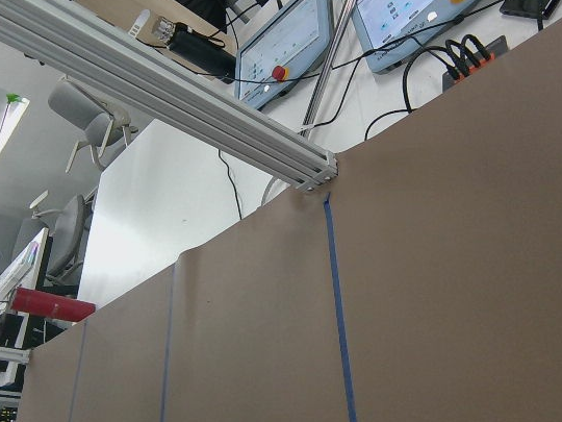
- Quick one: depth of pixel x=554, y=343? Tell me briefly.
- It's 39.3 centimetres away.
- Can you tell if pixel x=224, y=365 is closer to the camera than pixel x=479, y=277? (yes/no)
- no
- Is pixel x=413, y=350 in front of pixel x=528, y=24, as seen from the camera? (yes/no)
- yes
